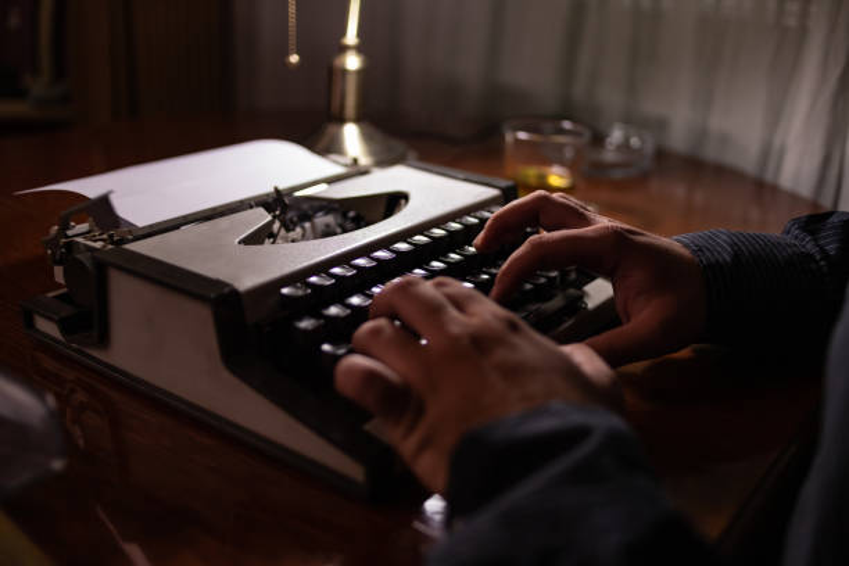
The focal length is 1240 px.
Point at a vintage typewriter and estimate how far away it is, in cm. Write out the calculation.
Position in the image: (282, 300)
Edge pixels: (32, 329), (602, 279)
Size in pixels = sqrt((602 - 32)**2 + (329 - 279)**2) = 572 px
Physical size ~ 34.8 cm
Depth = focal length * physical size / size in pixels = 1240 * 34.8 / 572 = 75.4 cm
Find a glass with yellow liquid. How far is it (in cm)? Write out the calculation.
Position in the image: (543, 153)
Edge pixels: (504, 158), (586, 146)
Size in pixels = sqrt((586 - 504)**2 + (158 - 146)**2) = 83 px
Physical size ~ 8.1 cm
Depth = focal length * physical size / size in pixels = 1240 * 8.1 / 83 = 121.0 cm
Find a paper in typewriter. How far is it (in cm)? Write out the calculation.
Position in the image: (203, 179)
Edge pixels: (28, 190), (339, 165)
Size in pixels = sqrt((339 - 28)**2 + (190 - 165)**2) = 312 px
Physical size ~ 22.8 cm
Depth = focal length * physical size / size in pixels = 1240 * 22.8 / 312 = 90.6 cm
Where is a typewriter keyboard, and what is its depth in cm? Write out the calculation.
Position in the image: (416, 257)
Edge pixels: (267, 332), (594, 276)
Size in pixels = sqrt((594 - 267)**2 + (332 - 276)**2) = 332 px
Physical size ~ 20.9 cm
Depth = focal length * physical size / size in pixels = 1240 * 20.9 / 332 = 78.1 cm
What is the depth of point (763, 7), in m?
1.223
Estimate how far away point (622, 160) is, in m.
1.276
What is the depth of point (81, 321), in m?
0.781
